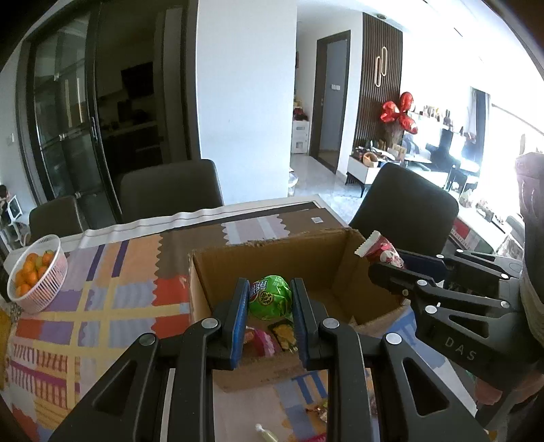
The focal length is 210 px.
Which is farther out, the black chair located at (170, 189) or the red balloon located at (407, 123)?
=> the red balloon
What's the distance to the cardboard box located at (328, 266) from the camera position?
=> Looks like 331 mm.
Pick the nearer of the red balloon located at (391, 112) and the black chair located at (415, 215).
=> The black chair is closest.
